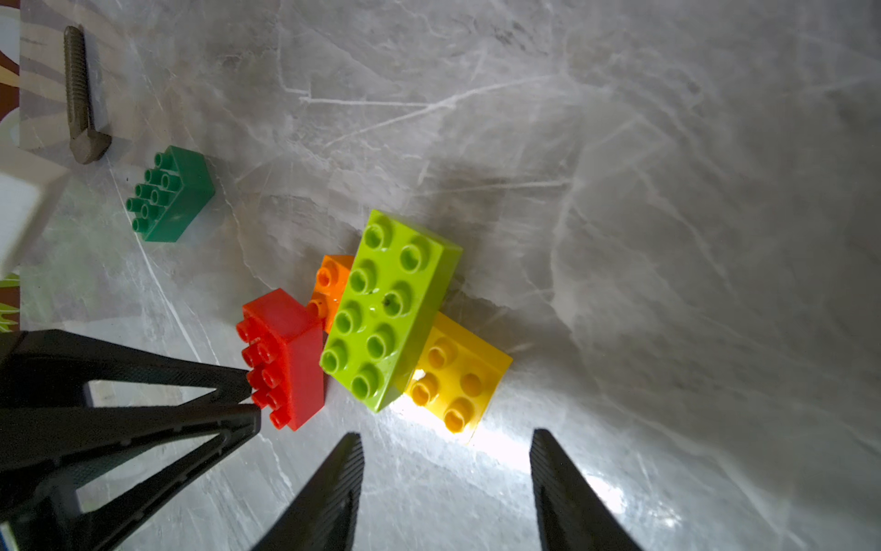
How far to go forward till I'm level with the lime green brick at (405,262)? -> 0.034m
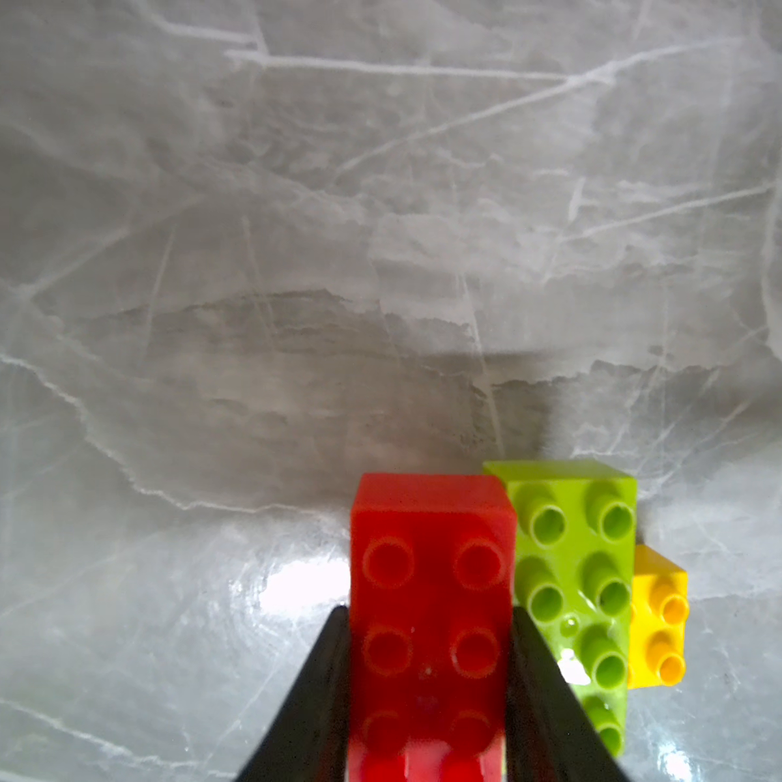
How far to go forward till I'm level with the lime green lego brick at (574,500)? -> 0.021m
